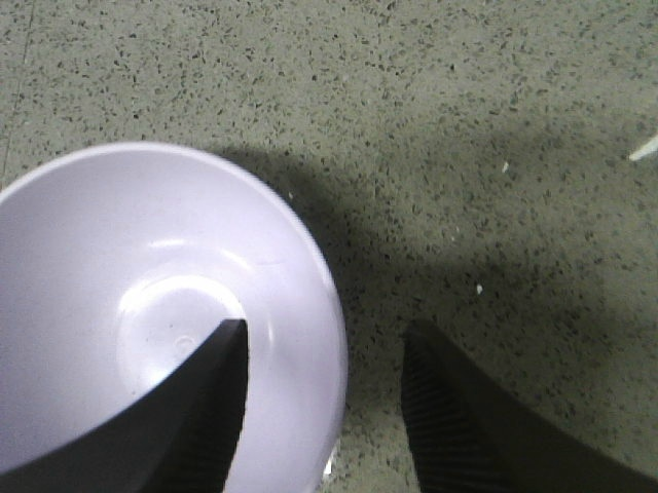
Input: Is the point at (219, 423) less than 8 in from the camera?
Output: Yes
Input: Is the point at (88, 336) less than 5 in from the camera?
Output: No
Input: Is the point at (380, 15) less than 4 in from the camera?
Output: No
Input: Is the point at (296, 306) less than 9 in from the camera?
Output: Yes
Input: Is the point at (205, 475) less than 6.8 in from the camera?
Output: Yes
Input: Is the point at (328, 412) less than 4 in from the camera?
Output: No
